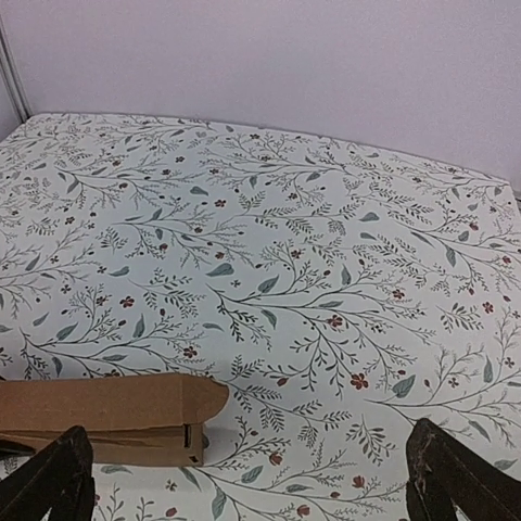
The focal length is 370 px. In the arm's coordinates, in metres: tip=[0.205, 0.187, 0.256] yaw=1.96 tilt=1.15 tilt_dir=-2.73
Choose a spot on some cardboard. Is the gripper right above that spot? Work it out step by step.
Cardboard: at (140, 420)
Spot straight below the gripper: (261, 500)
Error right in the picture: about -0.082 m
Error up in the picture: about 0.049 m
Picture right, in the arm's axes = (cos(yaw), sin(yaw)) = (cos(1.96), sin(1.96)) = (-0.379, 0.925)
Picture up, in the arm's axes = (-sin(yaw), cos(yaw)) = (-0.925, -0.379)
Move = error right * picture right + error up * picture up = -0.082 * (-0.379, 0.925) + 0.049 * (-0.925, -0.379) = (-0.014, -0.094) m
Target = tip + move = (0.205, 0.187) + (-0.014, -0.094) = (0.191, 0.093) m
Length of the move = sqrt((-0.014)^2 + (-0.094)^2) = 0.095 m
Lined up (within 0.02 m)? 0.095 >= 0.02, so no
